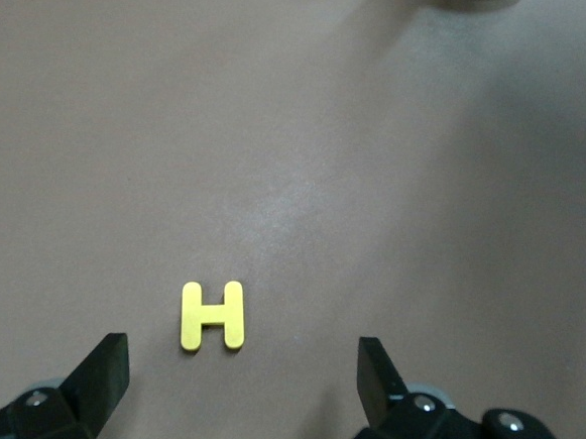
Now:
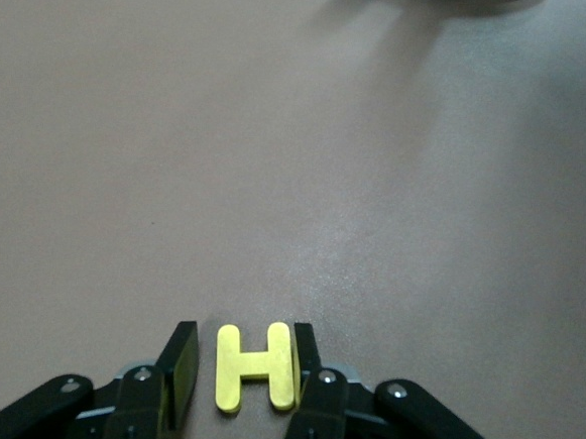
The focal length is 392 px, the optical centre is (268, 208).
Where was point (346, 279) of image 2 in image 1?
[292, 249]
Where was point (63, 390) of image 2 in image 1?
on the gripper
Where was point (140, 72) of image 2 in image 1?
[120, 12]
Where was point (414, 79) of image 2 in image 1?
[382, 67]
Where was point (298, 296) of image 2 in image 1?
[251, 260]
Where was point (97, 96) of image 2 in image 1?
[74, 33]
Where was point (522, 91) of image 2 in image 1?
[472, 96]
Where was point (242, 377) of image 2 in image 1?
[202, 324]
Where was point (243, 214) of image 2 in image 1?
[211, 180]
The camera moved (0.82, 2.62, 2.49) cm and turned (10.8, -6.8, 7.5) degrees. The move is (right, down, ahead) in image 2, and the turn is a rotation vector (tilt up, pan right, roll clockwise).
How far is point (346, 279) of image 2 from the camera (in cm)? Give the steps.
Same point in image 1: (292, 249)
Lens distortion: small
With the camera's turn undone = (292, 249) rotated by (-10.8, 6.8, -7.5) degrees = (352, 320)
Disparity in y = 320 - 279 = 41 px
Pixels from centre = 320 - 208 = 112 px
Depth = (focal length * move down - pixels from centre * move ahead) / disparity = (392 * 2.62 - 112 * 2.49) / 41 = (1027.04 - 278.88) / 41 = 748.16 / 41 = 18.2 cm
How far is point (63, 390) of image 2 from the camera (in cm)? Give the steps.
Same point in image 1: it moves with the camera, so can't triangulate
Depth ~ 10.6 cm
